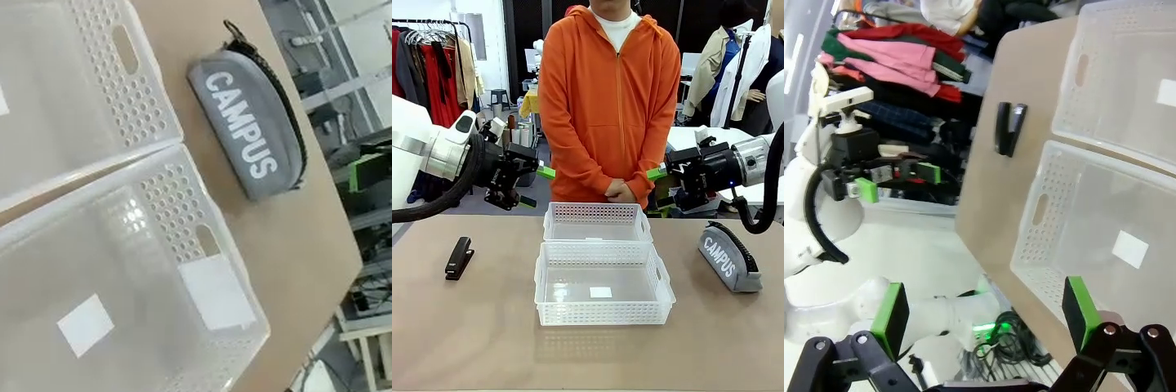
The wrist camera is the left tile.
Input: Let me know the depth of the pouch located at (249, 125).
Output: Approximately 0.616 m.
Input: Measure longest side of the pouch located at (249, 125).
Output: 0.208 m.
